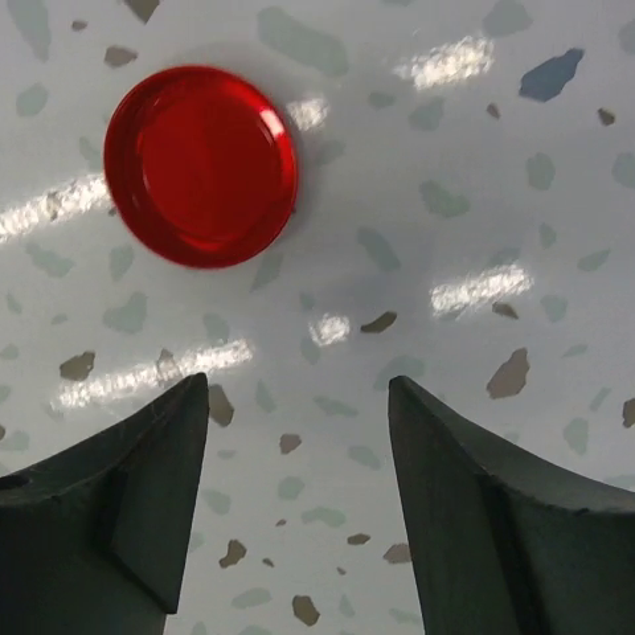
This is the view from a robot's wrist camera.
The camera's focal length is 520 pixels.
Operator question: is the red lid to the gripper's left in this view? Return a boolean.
True
